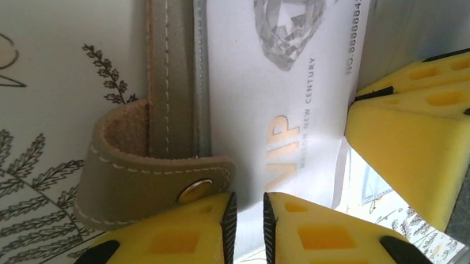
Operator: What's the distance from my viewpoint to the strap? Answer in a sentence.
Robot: The strap sits about 6.5 cm away.
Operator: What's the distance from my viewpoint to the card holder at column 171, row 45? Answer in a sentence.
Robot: The card holder sits about 6.8 cm away.
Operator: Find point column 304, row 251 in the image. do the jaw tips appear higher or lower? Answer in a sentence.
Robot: In the image, the jaw tips appear higher than point column 304, row 251.
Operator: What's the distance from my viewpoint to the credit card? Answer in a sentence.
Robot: The credit card sits about 8.5 cm away.
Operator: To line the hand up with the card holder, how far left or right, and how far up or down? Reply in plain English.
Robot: Needs 1.8 cm left and 5.1 cm up to point at the card holder.
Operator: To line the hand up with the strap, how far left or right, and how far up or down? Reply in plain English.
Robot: 2.6 cm left and 2.8 cm up in the end effector's frame.
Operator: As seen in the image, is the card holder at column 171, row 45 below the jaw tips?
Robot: No.
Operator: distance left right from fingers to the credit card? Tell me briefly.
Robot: 0.8 cm right to line up with the credit card.
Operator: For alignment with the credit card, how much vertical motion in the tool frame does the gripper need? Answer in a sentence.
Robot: You need 3.7 cm up.
